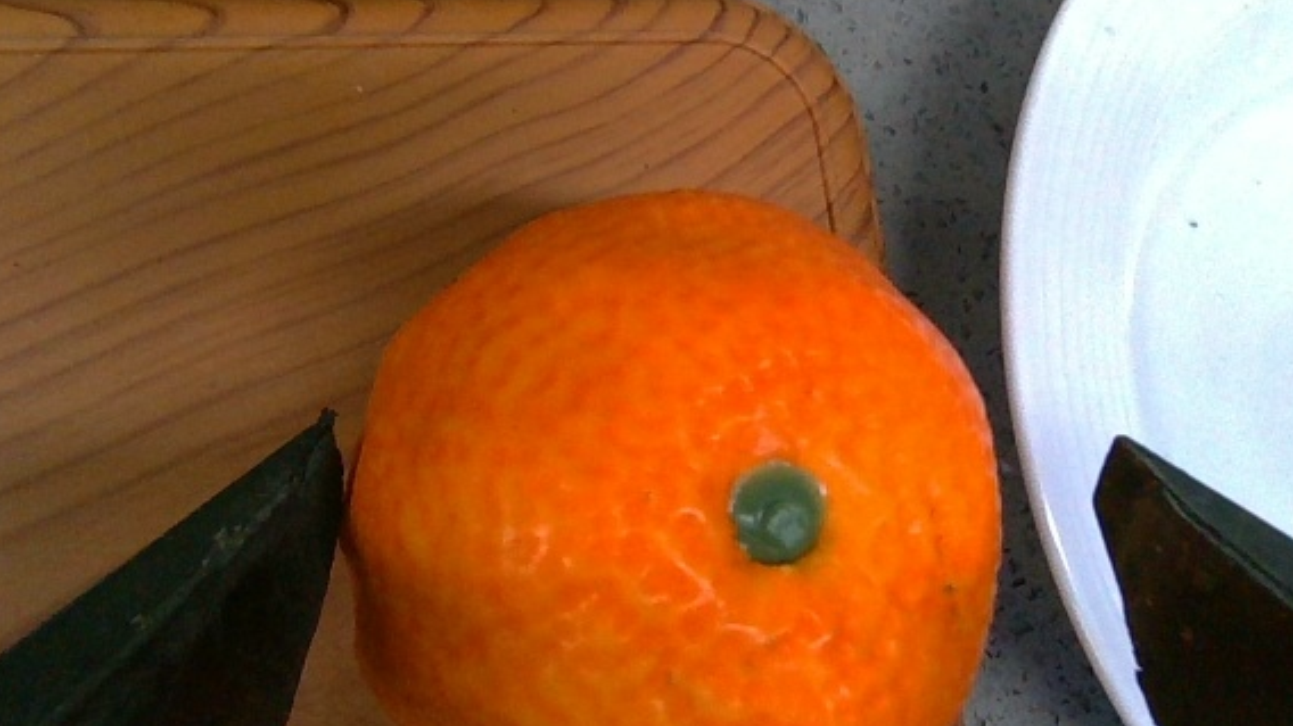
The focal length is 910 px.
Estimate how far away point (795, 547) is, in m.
0.07
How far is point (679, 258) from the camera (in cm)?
8.6
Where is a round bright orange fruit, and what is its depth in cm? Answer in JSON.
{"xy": [679, 513], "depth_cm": 7.5}
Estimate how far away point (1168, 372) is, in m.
0.18
